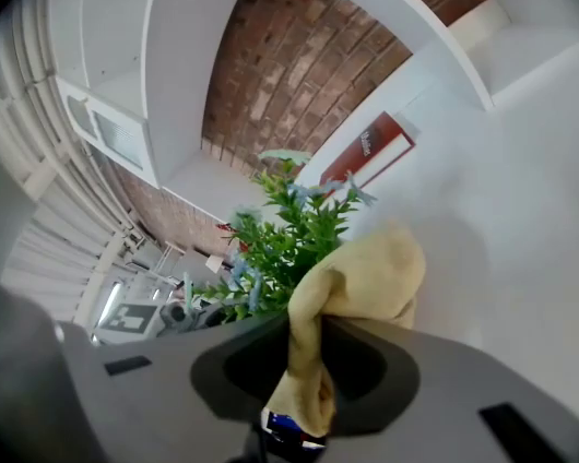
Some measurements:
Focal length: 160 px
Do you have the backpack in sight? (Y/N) N
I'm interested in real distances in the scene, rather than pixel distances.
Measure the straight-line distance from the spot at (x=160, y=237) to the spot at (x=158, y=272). 0.85 m
